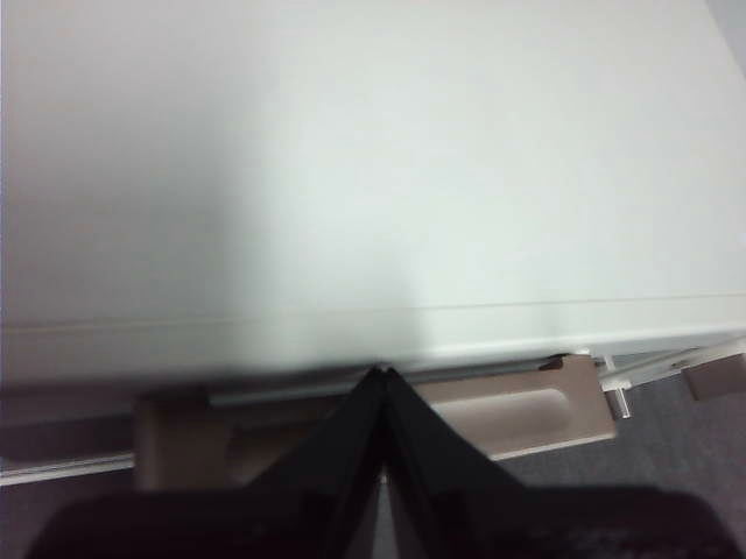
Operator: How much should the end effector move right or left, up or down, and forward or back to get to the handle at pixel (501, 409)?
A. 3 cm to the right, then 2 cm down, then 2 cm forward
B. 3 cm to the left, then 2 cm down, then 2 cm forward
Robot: A. 3 cm to the right, then 2 cm down, then 2 cm forward
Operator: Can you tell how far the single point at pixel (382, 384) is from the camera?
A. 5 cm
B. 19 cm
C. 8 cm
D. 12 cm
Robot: D. 12 cm
